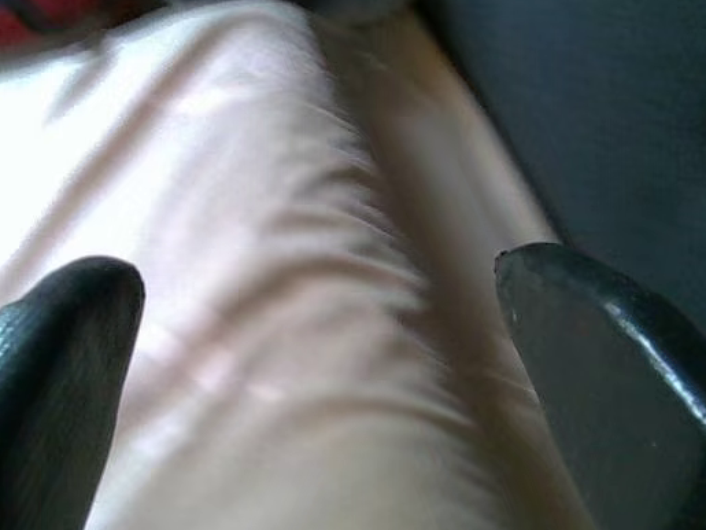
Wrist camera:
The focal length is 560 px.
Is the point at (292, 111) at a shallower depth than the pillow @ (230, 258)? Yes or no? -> no
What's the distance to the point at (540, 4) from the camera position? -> The depth is 383 mm.
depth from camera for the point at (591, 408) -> That's 79 mm.
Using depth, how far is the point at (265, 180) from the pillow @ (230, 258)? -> Straight line: 64 mm.
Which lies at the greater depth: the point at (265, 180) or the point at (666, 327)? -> The point at (265, 180) is the more distant one.
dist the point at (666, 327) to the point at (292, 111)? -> Around 342 mm, point to point.
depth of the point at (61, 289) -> 77 mm from the camera.
